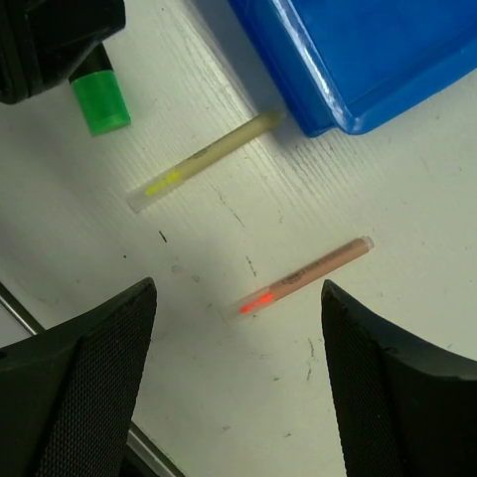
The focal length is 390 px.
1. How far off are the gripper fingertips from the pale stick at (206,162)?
Approximately 13.0cm.
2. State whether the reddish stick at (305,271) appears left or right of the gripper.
Right.
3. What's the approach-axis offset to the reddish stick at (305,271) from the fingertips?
Approximately 8.3cm.
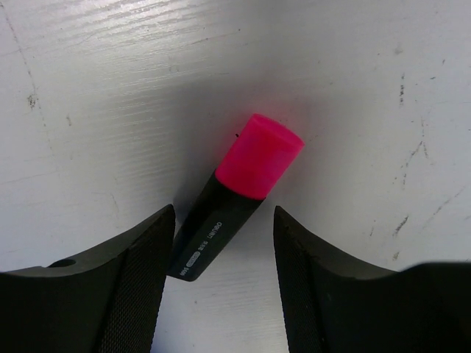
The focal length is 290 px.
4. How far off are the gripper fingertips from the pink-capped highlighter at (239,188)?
Approximately 2.9cm.
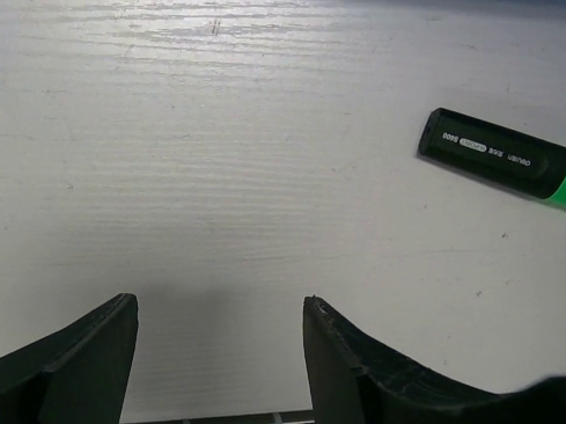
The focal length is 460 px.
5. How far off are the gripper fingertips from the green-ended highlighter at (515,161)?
Approximately 17.4cm.
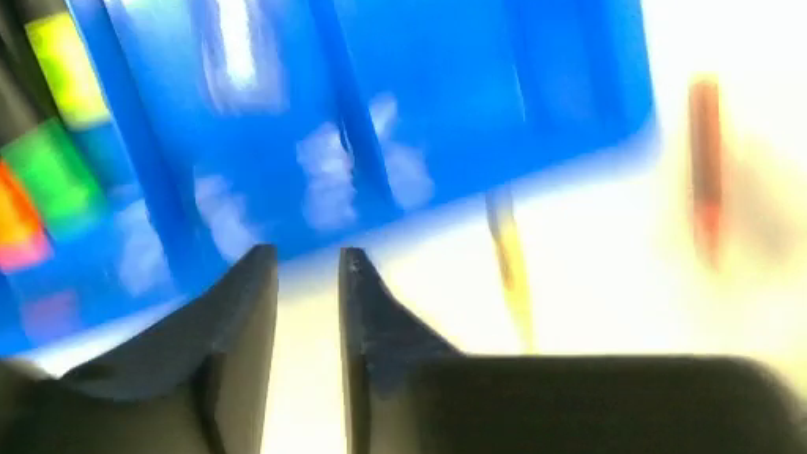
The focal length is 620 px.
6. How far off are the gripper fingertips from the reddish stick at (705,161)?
Approximately 25.6cm.
